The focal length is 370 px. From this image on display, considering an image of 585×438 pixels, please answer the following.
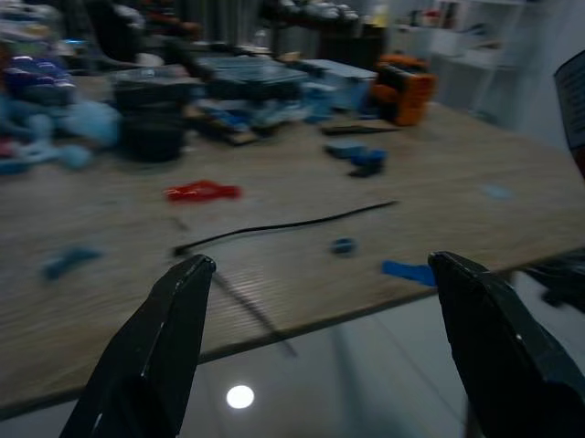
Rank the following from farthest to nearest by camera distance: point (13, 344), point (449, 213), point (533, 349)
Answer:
point (449, 213) → point (13, 344) → point (533, 349)

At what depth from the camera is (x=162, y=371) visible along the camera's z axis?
70 mm

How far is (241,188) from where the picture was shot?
0.376 m

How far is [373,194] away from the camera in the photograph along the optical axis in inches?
15.55

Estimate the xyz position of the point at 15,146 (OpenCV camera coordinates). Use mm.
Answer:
(-297, -75, 388)

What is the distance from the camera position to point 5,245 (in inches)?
10.58

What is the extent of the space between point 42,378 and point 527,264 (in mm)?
356

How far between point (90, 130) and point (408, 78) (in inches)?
19.14

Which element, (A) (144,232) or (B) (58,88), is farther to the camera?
(B) (58,88)

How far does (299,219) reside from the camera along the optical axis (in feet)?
1.112

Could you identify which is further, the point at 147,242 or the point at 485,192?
the point at 485,192

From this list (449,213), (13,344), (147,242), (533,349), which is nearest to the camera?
(533,349)

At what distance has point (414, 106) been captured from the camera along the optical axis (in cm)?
64.6

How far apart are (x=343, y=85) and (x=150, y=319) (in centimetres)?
67.5

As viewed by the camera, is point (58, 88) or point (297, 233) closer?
point (297, 233)

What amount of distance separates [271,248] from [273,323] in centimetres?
7.7

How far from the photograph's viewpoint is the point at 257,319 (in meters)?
0.234

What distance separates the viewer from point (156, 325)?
0.073 metres

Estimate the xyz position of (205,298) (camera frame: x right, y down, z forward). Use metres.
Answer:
(-0.025, 0.022, 0.100)

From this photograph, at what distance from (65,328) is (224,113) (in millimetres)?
362

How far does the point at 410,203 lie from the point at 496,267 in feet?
0.362

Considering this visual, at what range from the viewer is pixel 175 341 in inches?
3.08

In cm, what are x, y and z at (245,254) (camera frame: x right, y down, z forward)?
(-4.0, 2.8, 28.7)
